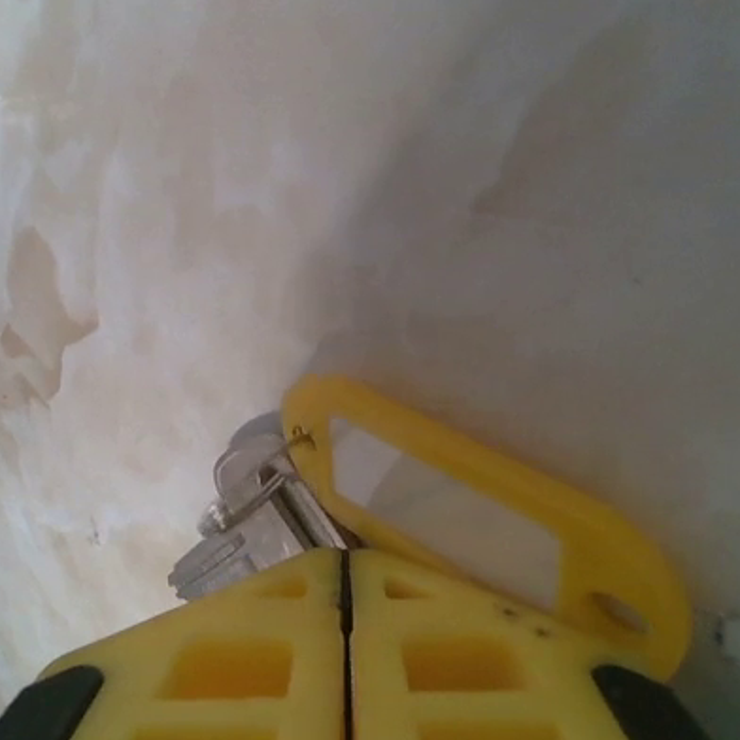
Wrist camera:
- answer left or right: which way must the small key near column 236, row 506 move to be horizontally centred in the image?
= right
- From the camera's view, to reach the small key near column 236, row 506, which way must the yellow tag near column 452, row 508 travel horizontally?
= left
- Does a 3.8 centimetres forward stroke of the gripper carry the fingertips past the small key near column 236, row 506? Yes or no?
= Yes
